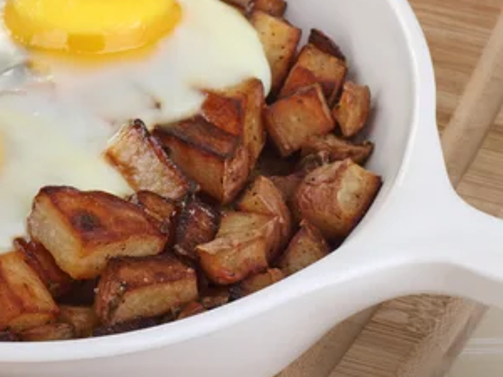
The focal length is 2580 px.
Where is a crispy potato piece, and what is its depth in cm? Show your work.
Pixel: (91, 228)
Opposite edges: (29, 218), (166, 242)
Size in pixels = √((166 − 29)² + (242 − 218)²) = 139 px
Physical size ≈ 2.7 cm
Depth = focal length × physical size / size in pixels = 2580 × 2.7 / 139 = 50.1 cm
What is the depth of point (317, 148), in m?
0.531
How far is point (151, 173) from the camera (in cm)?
51.2
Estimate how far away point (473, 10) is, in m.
0.623
